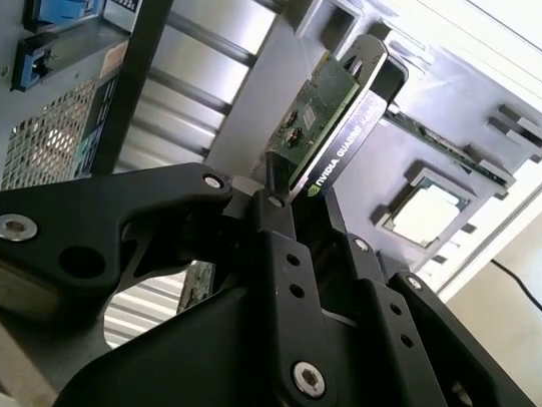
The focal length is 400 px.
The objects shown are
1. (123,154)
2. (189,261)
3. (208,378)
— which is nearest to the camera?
(208,378)

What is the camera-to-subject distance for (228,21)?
0.838 feet

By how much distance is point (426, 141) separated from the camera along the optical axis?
28.9 cm

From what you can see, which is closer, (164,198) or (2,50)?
(164,198)

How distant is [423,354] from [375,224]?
249 mm

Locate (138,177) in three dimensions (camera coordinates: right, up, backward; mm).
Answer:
(-31, 6, -95)

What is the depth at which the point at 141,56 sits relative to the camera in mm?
250

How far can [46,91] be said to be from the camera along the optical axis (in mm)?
158

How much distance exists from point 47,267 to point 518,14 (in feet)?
0.996

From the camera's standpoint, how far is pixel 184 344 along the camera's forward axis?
2.63 inches

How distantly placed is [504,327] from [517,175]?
164.4 centimetres

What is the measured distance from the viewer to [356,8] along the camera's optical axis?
212 mm

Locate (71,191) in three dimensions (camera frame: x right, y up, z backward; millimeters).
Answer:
(-40, 2, -80)

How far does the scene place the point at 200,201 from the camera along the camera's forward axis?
0.101 m

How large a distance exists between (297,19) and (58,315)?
0.236 m

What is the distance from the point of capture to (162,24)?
0.241 metres

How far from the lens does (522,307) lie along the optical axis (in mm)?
1585

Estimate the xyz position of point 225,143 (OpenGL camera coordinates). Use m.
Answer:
(-0.034, 0.045, -0.298)

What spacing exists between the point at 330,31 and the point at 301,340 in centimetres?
21.2

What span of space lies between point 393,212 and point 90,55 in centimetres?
24.2

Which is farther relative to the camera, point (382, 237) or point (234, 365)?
point (382, 237)

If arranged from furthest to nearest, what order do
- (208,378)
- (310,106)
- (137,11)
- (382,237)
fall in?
(382,237) → (137,11) → (310,106) → (208,378)

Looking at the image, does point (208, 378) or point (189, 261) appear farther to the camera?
point (189, 261)
